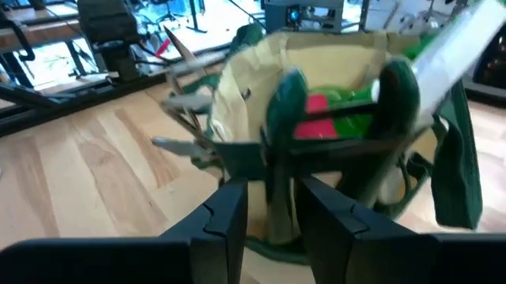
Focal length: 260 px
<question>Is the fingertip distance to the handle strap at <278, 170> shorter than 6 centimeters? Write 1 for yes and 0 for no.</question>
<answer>1</answer>
